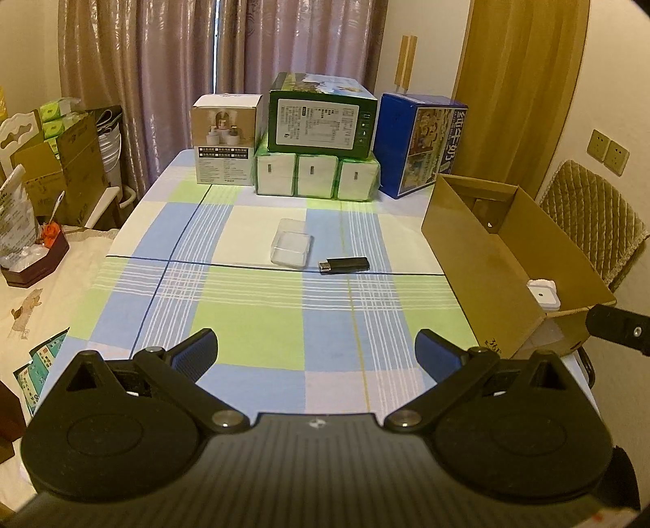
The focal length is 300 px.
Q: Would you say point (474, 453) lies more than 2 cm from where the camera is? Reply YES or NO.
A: YES
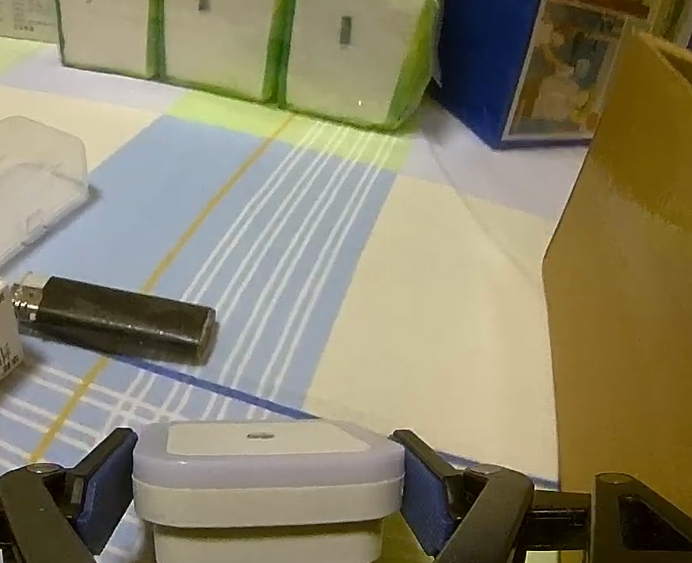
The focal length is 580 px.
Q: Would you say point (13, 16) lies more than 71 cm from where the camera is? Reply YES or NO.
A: NO
